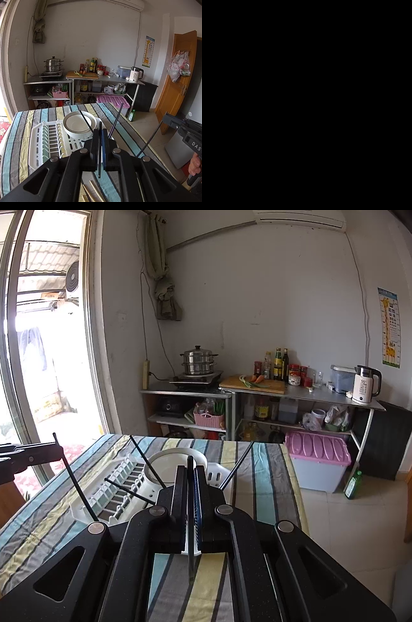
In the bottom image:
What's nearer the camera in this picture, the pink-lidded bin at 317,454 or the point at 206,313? The pink-lidded bin at 317,454 is the nearer one.
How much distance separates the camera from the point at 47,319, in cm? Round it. It's 196 centimetres away.
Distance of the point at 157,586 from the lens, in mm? It's roughly 234 millimetres from the lens.
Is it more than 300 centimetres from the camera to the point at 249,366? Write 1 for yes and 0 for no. 0
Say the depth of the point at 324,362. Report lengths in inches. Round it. It's about 53 inches away.
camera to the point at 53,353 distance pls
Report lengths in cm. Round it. Its depth is about 214 centimetres.
